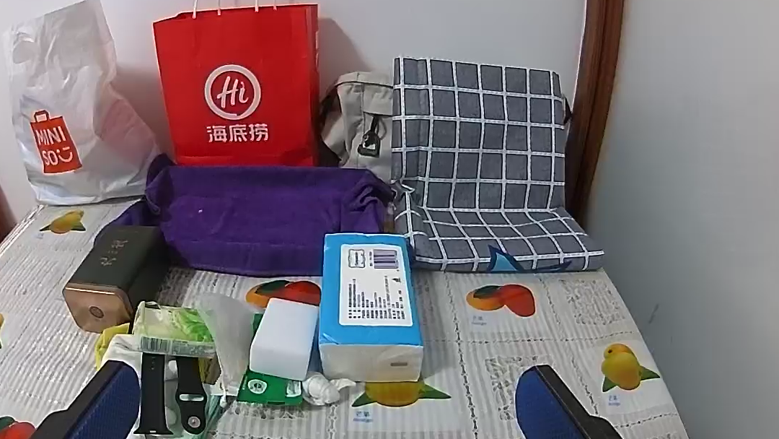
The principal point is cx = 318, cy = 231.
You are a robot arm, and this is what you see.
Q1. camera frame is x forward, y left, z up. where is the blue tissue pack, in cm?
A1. 38.0, -3.5, -7.3

